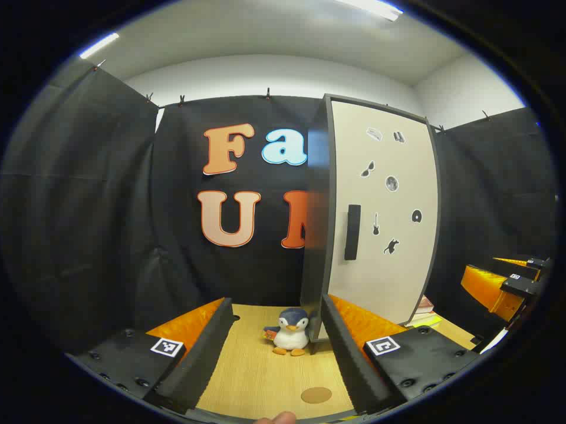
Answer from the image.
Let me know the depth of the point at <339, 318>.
approx. 10.9 centimeters
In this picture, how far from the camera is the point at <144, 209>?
approx. 80.0 centimeters
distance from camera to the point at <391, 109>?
approx. 44.3 centimeters
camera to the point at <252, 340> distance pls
approx. 58.2 centimeters
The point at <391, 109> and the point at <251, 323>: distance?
approx. 110.2 centimeters
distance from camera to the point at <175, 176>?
approx. 91.3 centimeters
